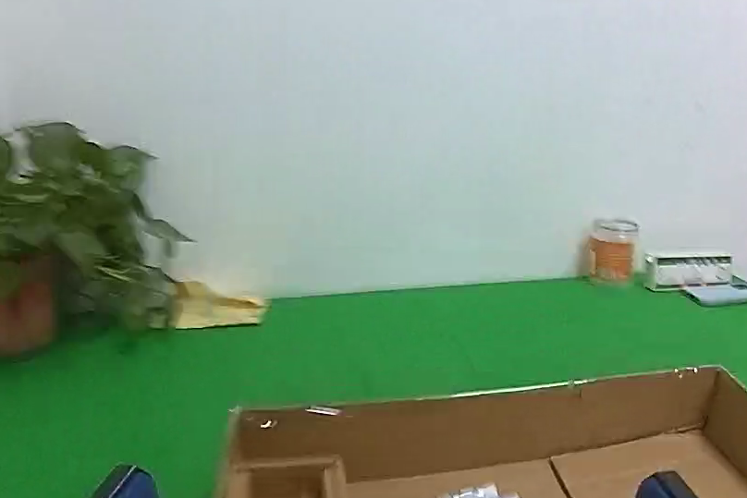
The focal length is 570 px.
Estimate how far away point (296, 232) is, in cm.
84.0
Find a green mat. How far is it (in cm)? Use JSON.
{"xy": [67, 457], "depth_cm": 46.8}
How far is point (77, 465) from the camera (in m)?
0.460
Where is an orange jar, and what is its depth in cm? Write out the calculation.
Location: (613, 253)
Opposite edges: (608, 283), (613, 219)
Span in the image = √((613 - 608)² + (283 - 219)²) = 64 px
Actual span ≈ 10.4 cm
Distance = focal length × actual span / span in the image = 570 × 10.4 / 64 = 92.6 cm
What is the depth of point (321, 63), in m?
0.760
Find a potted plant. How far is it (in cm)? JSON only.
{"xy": [21, 225], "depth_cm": 54.0}
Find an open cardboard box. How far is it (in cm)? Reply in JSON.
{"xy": [483, 411], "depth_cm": 43.9}
